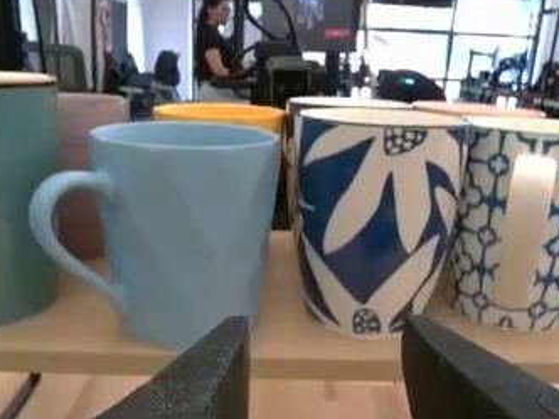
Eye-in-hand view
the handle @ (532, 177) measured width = 2 cm
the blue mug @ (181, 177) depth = 23 cm
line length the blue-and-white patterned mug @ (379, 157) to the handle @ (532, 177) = 7 cm
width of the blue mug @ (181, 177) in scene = 11 cm
